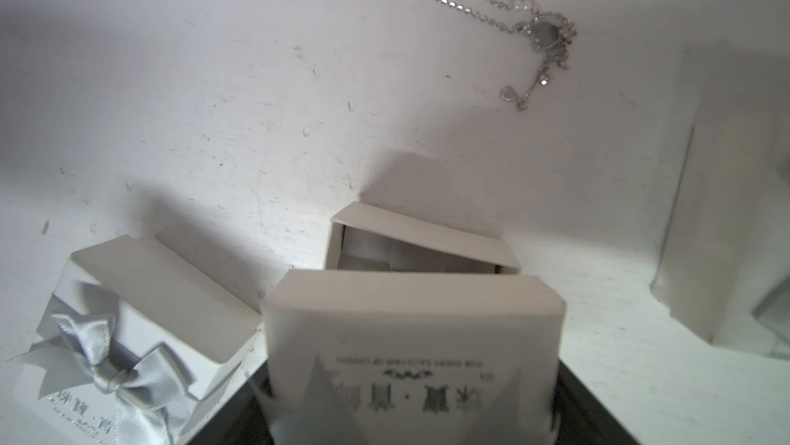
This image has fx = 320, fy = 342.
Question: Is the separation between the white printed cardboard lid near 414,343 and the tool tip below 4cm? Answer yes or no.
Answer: yes

